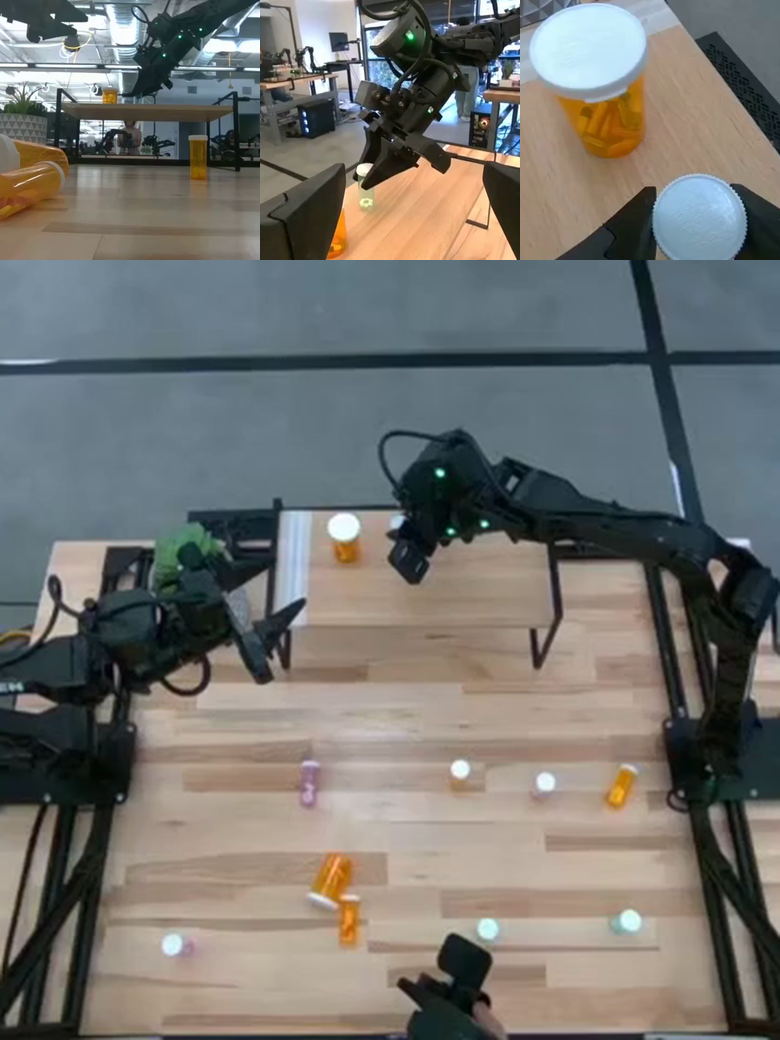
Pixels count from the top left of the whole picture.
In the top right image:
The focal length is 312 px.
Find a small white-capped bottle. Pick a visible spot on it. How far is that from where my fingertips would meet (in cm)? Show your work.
Where the fingertips would meet: pixel (692, 198), depth ≈ 10.9 cm
Small white-capped bottle: pixel (700, 220), depth ≈ 8.0 cm
Forward = object depth - fingertip depth = 8.0 - 10.9 = -2.9 cm
Right of the fingertips ≈ -0.1 cm
Down from the fingertips ≈ 0.1 cm
Total distance = sqrt(forward^2 + right^2 + down^2) = sqrt((-2.9)^2 + (-0.1)^2 + 0.1^2) = 2.9 cm
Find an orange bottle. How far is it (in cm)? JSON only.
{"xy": [597, 80], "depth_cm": 10.8}
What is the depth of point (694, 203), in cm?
8.2
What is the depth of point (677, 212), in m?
0.081
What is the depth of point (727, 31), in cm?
154.4
